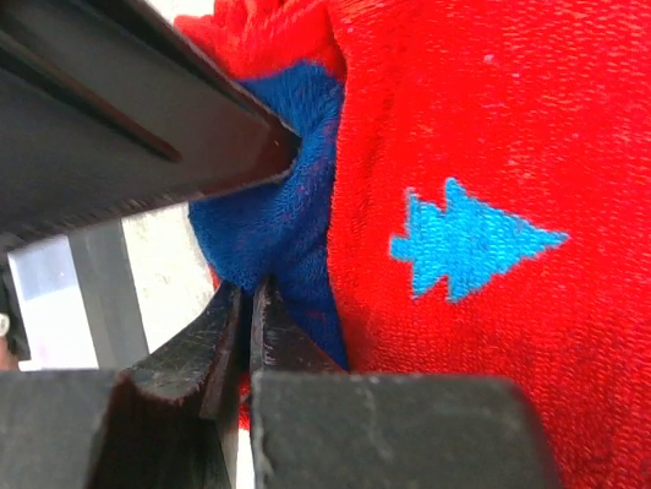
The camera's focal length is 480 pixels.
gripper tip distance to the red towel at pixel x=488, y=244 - 73 mm
